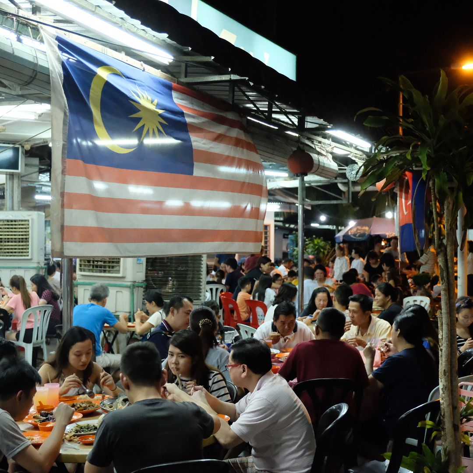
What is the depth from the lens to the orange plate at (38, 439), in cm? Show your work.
Edges: (22, 432), (49, 434)
Physical size across the line of sight: about 17.0 cm
Apparent size = sqrt((49 - 22)^2 + (434 - 432)^2) = 27 px
Focal length: about 540 px
Distance from the camera = focal length * physical size / apparent size = 540 * 17.0 / 27 = 340.0 cm
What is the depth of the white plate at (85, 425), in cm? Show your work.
Edges: (66, 429), (98, 426)
Physical size across the line of sight: about 21.7 cm
Apparent size = sqrt((98 - 66)^2 + (429 - 426)^2) = 32 px
Distance from the camera = focal length * physical size / apparent size = 540 * 21.7 / 32 = 366.2 cm
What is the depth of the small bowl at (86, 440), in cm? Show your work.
Edges: (77, 440), (94, 439)
Physical size across the line of sight: about 10.4 cm
Apparent size = sqrt((94 - 77)^2 + (440 - 439)^2) = 17 px
Distance from the camera = focal length * physical size / apparent size = 540 * 10.4 / 17 = 330.4 cm
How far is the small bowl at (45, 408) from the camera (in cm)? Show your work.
Edges: (35, 406), (52, 410)
Physical size across the line of sight: about 12.5 cm
Apparent size = sqrt((52 - 35)^2 + (410 - 406)^2) = 17 px
Distance from the camera = focal length * physical size / apparent size = 540 * 12.5 / 17 = 397.1 cm
